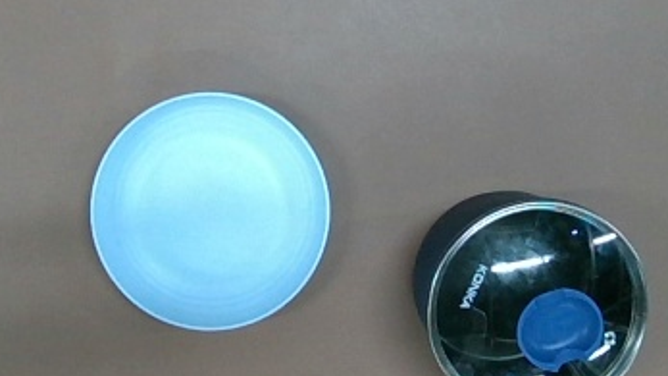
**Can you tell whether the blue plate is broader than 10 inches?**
No.

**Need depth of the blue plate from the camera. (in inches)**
25.3 inches.

